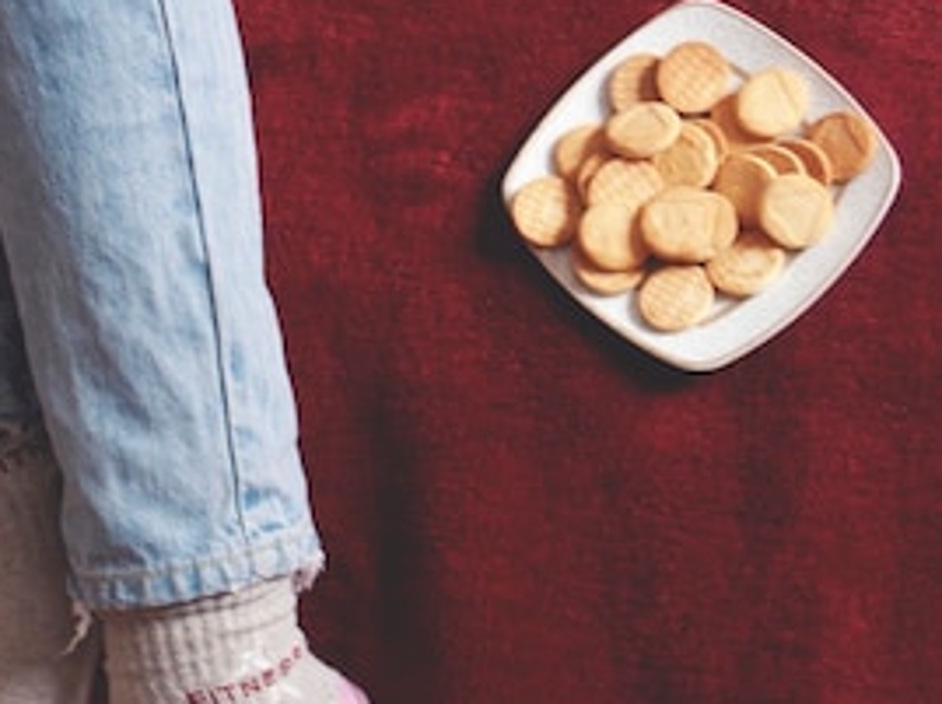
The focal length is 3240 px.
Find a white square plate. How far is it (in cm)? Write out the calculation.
Position in the image: (800, 267)
Edge pixels: (660, 15), (768, 337)
Size in pixels = √((768 − 660)² + (337 − 15)²) = 340 px
Physical size ≈ 13.1 cm
Depth = focal length × physical size ÷ size in pixels = 3240 × 13.1 ÷ 340 = 124.8 cm
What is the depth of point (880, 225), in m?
1.254
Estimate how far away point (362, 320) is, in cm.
126.0
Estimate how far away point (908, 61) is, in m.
1.279
